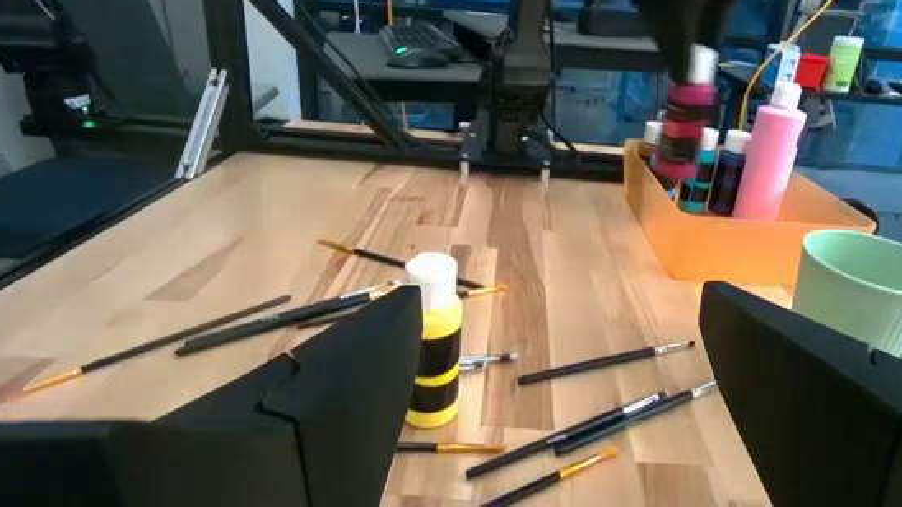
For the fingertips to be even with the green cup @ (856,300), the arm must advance 15.9 centimeters.
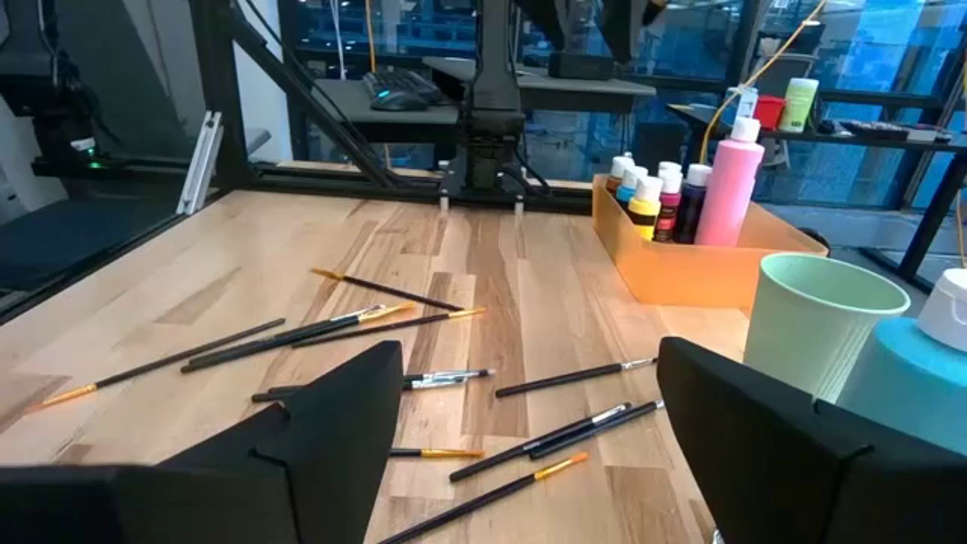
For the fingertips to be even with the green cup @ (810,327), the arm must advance 16.2 centimeters.
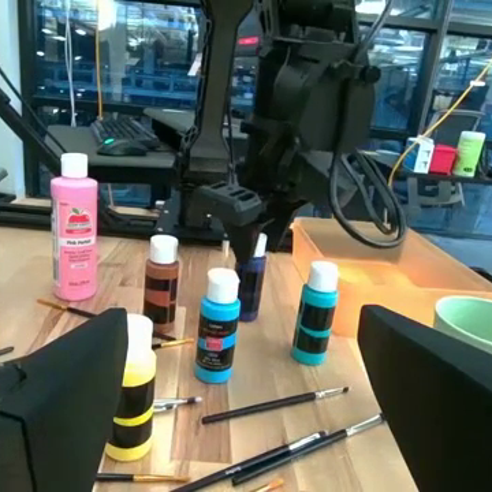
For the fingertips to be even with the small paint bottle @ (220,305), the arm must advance 22.9 centimeters.
